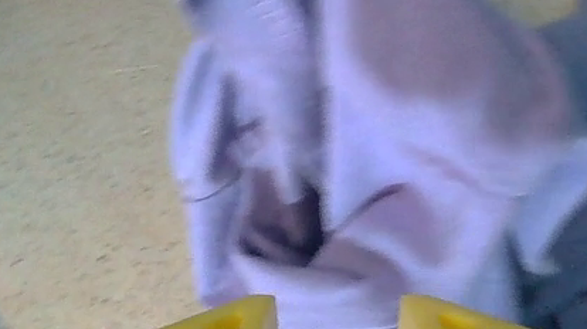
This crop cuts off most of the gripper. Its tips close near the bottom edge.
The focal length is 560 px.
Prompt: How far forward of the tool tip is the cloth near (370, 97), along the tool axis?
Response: 43 millimeters

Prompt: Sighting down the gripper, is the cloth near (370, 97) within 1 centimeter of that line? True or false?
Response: false

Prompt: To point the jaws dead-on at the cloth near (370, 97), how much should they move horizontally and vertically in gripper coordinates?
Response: 7 millimeters right, 22 millimeters up

